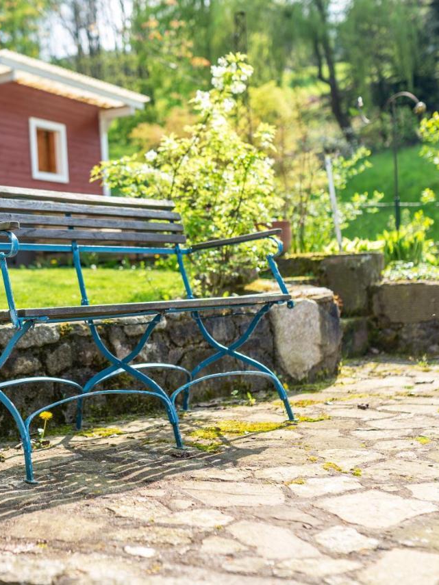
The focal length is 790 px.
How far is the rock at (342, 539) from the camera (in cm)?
198.3
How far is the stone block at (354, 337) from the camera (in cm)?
585.9
